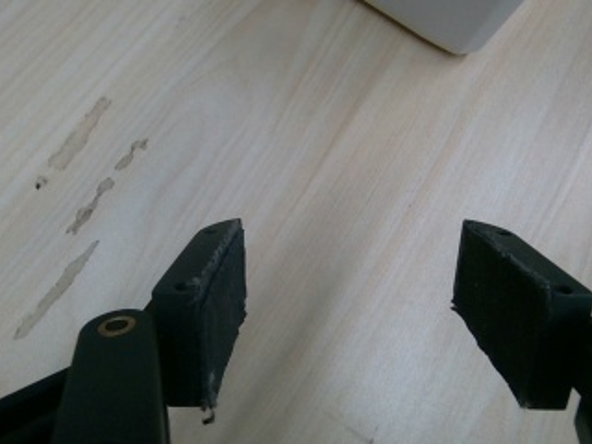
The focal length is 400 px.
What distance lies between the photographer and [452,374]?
0.17 meters

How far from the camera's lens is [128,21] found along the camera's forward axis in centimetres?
19.7

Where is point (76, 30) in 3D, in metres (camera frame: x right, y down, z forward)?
(-0.104, -0.091, 0.195)

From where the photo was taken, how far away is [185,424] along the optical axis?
0.532ft

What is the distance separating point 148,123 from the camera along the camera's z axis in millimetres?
187

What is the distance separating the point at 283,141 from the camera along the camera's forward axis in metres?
0.19

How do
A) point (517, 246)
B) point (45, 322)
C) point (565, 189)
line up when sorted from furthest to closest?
point (565, 189), point (45, 322), point (517, 246)

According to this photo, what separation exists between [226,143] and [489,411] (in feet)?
0.55

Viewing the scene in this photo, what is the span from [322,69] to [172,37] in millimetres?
74

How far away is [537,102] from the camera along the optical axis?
19.9cm

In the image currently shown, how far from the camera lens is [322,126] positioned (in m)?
0.19

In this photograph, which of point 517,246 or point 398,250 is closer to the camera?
point 517,246

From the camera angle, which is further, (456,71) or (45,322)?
(456,71)

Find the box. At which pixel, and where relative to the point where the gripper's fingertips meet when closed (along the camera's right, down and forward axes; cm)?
[448,21], offset (5.4, -9.9, 6.6)

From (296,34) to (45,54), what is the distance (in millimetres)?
119

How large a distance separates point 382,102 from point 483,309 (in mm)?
133

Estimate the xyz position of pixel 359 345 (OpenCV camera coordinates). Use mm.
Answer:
(28, 53, 171)

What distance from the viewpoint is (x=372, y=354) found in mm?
171
